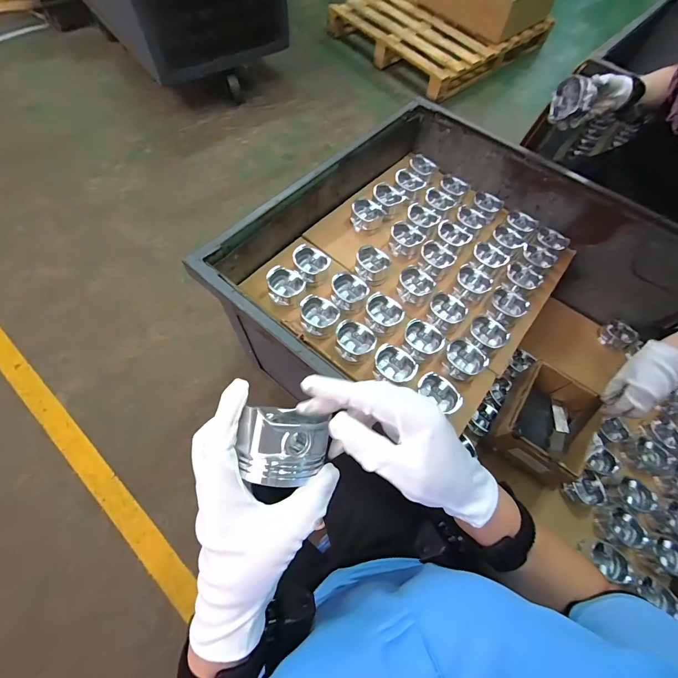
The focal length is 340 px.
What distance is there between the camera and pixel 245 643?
0.227 meters

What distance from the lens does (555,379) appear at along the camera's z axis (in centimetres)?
72.4

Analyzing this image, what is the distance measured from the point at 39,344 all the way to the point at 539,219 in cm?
175.0

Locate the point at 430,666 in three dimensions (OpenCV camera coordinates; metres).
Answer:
(0.053, 0.190, 0.195)

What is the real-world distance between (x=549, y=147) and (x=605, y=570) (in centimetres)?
119.9

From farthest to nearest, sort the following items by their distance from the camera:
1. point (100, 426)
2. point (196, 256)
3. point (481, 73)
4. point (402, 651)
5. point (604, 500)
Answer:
point (481, 73) > point (100, 426) > point (604, 500) > point (196, 256) > point (402, 651)

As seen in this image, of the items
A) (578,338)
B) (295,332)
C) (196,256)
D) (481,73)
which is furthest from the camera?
(481,73)

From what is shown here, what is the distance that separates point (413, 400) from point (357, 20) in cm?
251.7

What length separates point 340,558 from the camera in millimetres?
546

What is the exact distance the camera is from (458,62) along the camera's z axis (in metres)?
1.878

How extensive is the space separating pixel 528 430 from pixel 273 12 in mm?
2145

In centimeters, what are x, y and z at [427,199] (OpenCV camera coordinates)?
(21.5, -34.0, 81.6)

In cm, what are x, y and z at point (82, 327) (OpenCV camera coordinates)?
(-109.1, -4.8, 142.5)

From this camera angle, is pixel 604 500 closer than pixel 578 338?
Yes

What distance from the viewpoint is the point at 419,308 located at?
2.313ft

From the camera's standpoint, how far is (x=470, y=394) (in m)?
0.642

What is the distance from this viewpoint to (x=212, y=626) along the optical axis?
8.86 inches

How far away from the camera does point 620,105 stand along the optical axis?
2.369 ft

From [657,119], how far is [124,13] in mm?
1945

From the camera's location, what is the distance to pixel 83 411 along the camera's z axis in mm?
1131

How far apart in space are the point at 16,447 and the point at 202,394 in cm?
63.6

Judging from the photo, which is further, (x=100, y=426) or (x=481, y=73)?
(x=481, y=73)

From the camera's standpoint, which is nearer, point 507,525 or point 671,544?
point 507,525
